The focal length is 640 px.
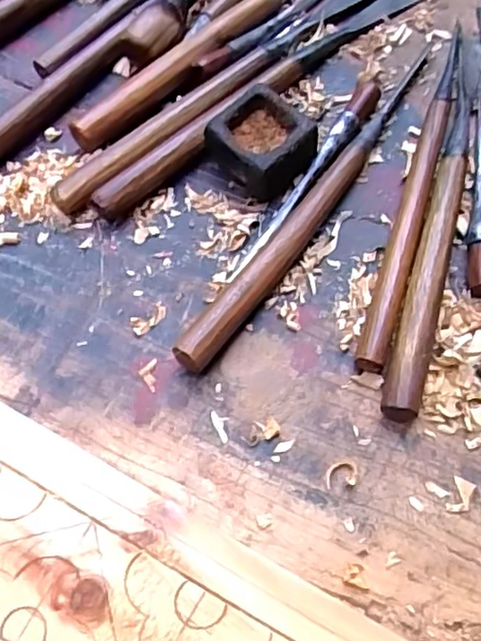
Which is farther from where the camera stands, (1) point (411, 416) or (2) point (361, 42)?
(2) point (361, 42)

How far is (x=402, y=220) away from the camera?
1.112 feet

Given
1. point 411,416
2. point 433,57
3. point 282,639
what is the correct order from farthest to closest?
point 433,57, point 411,416, point 282,639

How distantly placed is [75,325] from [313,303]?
12.4cm

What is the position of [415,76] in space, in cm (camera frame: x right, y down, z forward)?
(10.7, -14.9, 39.3)

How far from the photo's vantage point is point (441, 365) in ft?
1.016

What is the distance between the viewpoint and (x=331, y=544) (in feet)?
0.919

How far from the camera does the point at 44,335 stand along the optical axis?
33.6cm

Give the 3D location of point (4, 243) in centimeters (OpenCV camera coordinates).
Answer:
(-13.0, -4.2, 36.3)

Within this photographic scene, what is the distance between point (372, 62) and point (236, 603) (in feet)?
1.058

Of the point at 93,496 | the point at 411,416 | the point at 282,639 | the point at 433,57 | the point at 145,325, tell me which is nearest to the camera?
the point at 282,639

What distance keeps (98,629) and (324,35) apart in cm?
35.6

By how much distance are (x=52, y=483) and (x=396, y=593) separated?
0.155 meters

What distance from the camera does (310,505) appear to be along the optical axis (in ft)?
0.944

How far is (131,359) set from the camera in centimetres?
32.5

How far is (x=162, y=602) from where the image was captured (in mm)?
247

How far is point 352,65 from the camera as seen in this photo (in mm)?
401

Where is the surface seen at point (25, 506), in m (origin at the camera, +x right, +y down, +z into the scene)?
(-0.089, 0.077, 0.267)

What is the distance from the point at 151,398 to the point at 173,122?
0.164m

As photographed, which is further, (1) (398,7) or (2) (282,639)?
(1) (398,7)

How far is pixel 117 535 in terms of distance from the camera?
0.260m

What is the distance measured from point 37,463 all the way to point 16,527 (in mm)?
27

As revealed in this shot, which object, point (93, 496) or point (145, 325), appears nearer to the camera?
point (93, 496)
